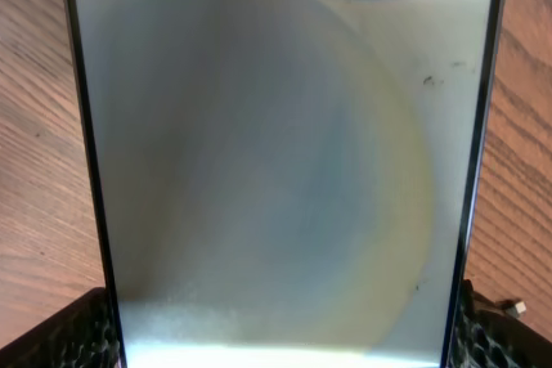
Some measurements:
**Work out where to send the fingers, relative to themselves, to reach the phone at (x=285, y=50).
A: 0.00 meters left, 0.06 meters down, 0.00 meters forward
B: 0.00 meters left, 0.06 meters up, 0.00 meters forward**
B

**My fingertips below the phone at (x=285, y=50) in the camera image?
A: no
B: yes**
B

